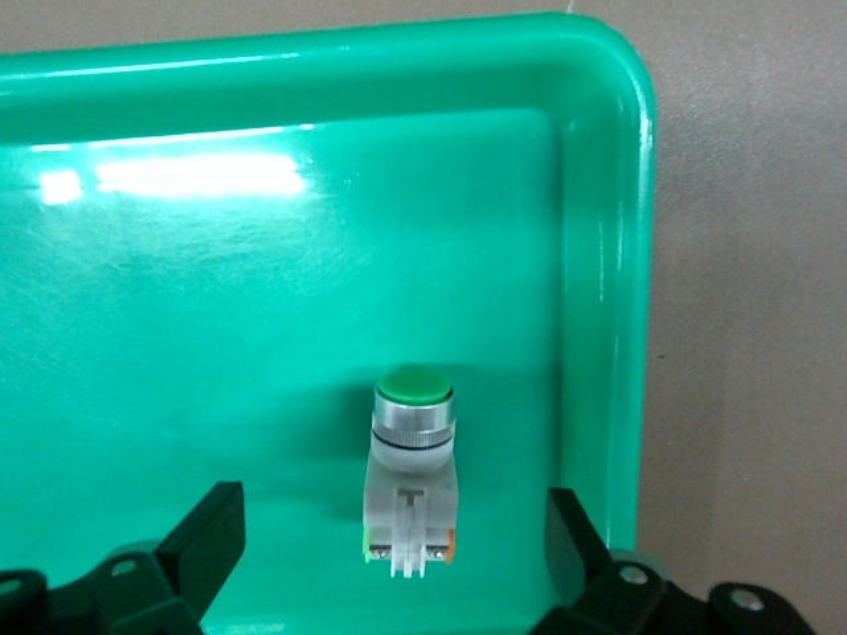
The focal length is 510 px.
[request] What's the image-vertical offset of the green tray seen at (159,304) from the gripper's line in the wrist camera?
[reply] 67 mm up
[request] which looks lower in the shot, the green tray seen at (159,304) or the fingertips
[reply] the fingertips
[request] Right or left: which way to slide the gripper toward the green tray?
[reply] left
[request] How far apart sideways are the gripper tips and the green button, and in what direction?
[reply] 5 mm right
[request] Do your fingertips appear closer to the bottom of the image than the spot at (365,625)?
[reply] no
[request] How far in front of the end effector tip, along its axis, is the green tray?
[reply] 21 mm
